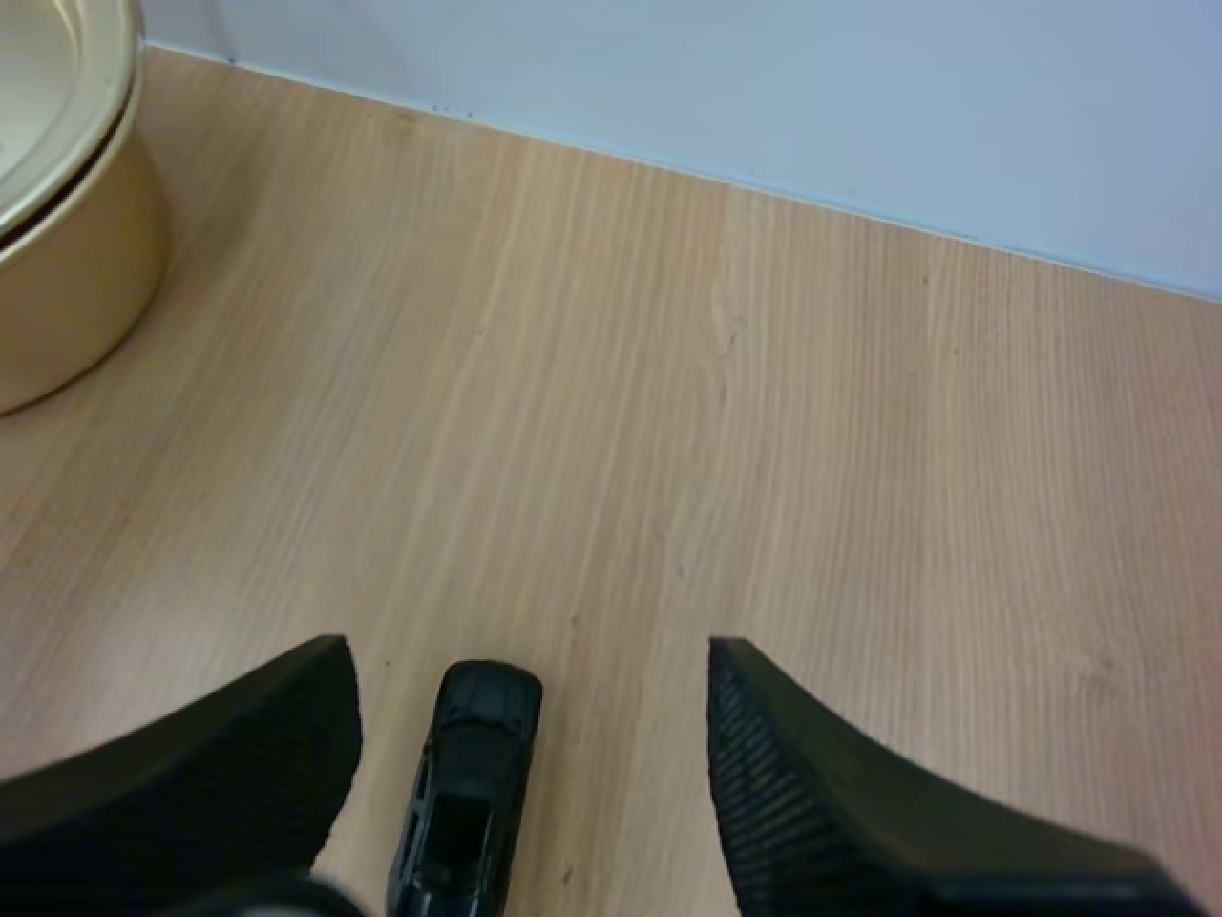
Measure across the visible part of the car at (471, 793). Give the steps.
Real span ≈ 2.7 cm
Edges: (415, 783), (522, 803)
Apparent span = sqrt((522 - 415)^2 + (803 - 783)^2) = 109 px
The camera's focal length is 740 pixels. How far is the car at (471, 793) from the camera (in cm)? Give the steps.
Distance = focal length * real span / apparent span = 740 * 2.7 / 109 = 18.3 cm
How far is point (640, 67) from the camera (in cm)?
25.9
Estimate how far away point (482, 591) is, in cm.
21.8
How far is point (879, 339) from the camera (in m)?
0.272
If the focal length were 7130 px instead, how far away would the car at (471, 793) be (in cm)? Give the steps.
Distance = focal length * real span / apparent span = 7130 * 2.7 / 109 = 176.6 cm
